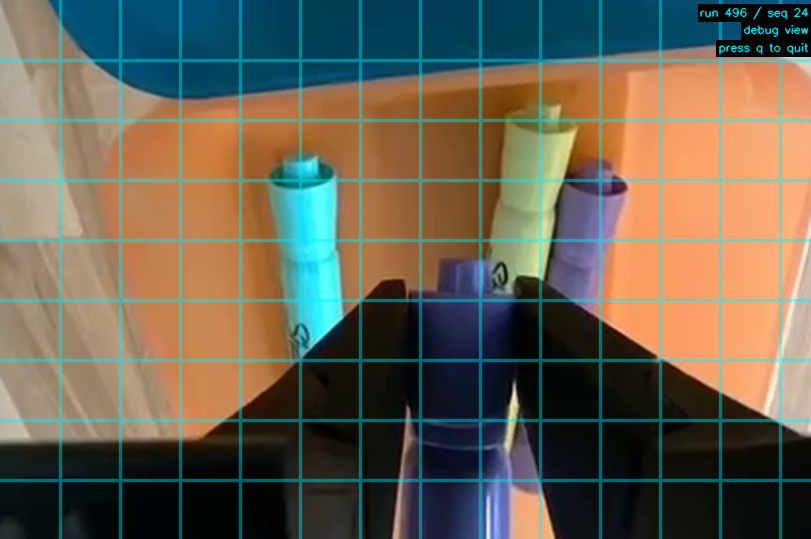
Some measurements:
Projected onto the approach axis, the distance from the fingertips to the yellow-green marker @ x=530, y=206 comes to 6.4cm.
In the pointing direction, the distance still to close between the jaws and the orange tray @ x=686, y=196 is 8.3cm.
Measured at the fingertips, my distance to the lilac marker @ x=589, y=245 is 7.8cm.
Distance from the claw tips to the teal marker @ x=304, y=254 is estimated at 8.1cm.
